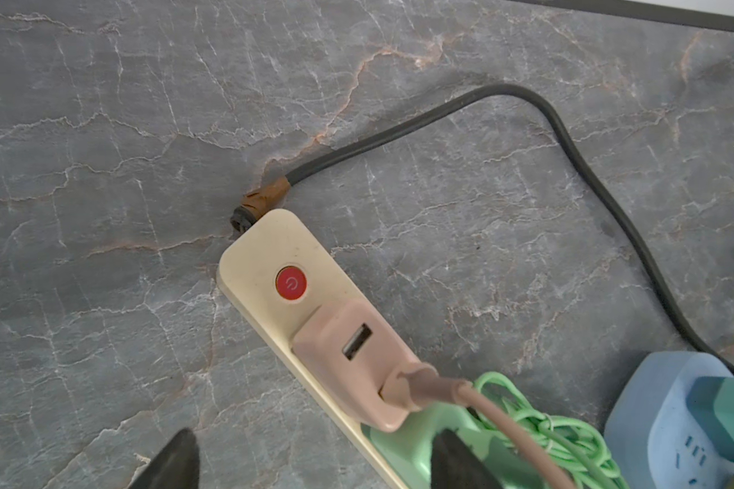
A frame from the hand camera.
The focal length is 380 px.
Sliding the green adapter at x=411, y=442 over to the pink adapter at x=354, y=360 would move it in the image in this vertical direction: up.
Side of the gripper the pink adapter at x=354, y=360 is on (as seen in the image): right
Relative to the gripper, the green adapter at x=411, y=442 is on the right.
